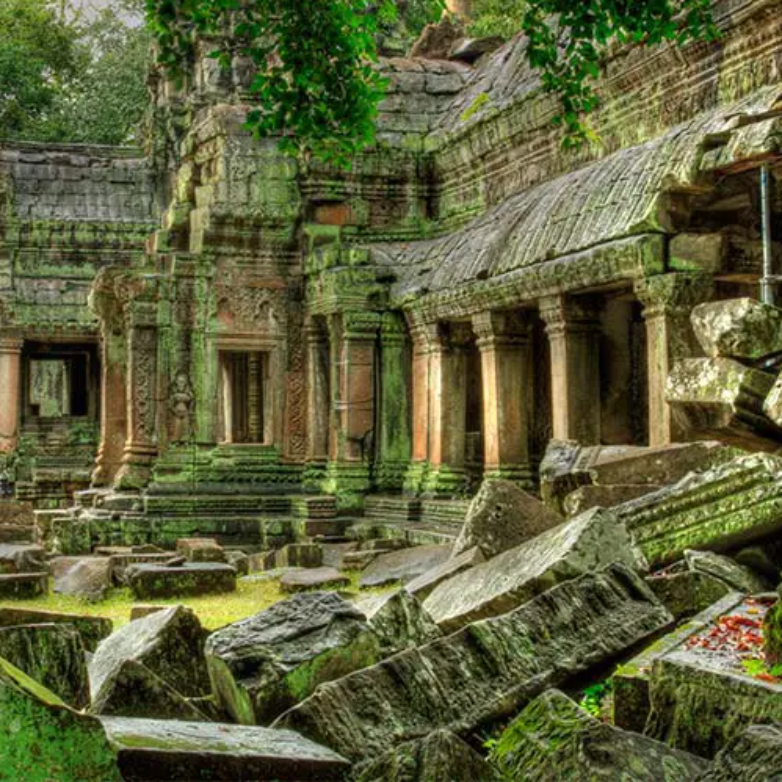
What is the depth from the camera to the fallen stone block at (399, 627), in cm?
515.2
